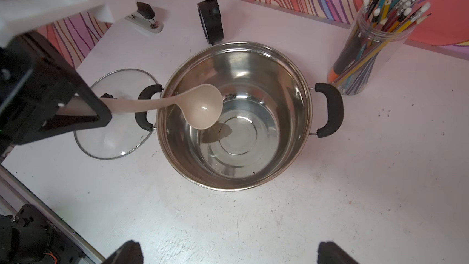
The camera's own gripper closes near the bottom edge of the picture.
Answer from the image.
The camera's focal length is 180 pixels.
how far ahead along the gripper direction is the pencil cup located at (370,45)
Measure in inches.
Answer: 11.1 in
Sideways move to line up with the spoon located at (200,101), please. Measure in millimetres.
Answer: left: 70 mm
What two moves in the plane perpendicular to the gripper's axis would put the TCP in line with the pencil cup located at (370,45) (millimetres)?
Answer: right: 227 mm, up: 93 mm
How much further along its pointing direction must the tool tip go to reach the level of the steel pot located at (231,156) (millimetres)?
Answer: 301 mm
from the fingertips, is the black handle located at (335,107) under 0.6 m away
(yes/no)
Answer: yes
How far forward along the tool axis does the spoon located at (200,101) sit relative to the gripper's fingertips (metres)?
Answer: 0.321 m
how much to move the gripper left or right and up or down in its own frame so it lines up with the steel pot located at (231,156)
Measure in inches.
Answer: left: 0.2 in, down: 4.5 in
